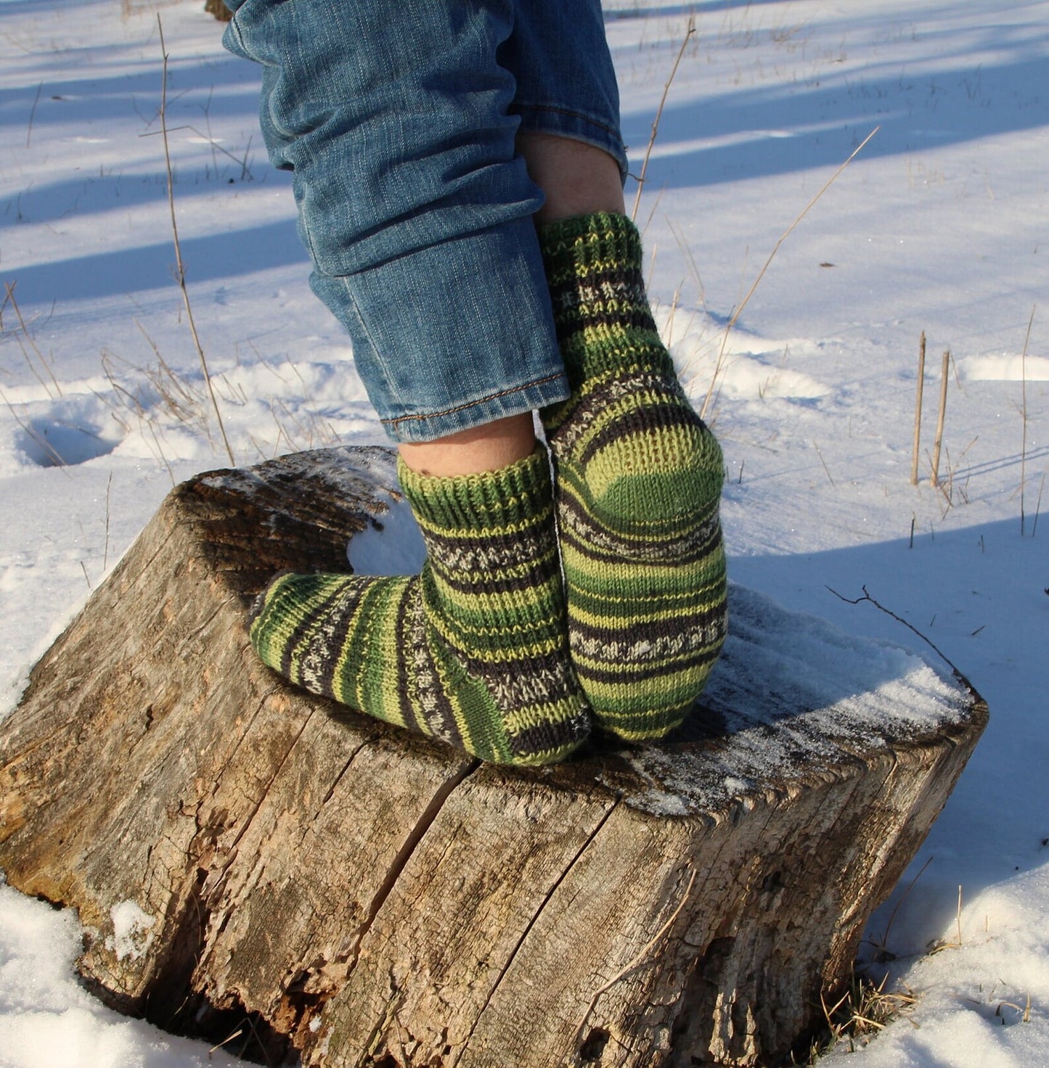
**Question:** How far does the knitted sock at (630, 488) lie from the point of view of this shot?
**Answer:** Depth: 822 millimeters.

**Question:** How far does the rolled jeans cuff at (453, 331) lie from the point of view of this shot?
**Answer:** Depth: 798 millimeters.

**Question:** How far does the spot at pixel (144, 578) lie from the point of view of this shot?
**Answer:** Depth: 1125 millimeters.

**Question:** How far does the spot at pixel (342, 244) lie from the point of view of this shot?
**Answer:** Depth: 792 millimeters.

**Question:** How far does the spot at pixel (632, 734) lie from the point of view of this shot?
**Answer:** Depth: 916 millimeters.

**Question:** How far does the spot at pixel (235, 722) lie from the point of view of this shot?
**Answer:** Depth: 977 millimeters.

